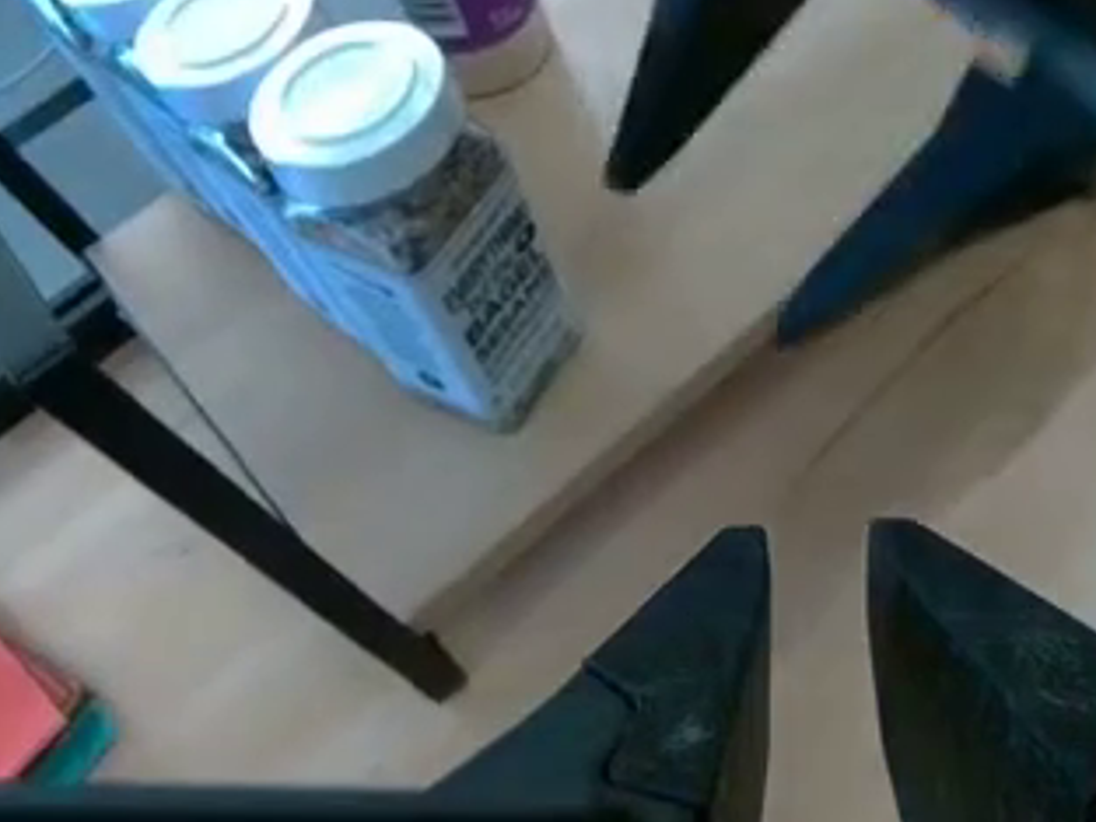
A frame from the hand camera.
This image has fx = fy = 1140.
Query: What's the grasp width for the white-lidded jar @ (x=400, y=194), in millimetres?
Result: about 44 millimetres
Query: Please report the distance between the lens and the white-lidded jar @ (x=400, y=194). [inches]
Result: about 9.5 inches
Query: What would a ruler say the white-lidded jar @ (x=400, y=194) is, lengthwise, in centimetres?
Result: about 11.0 centimetres
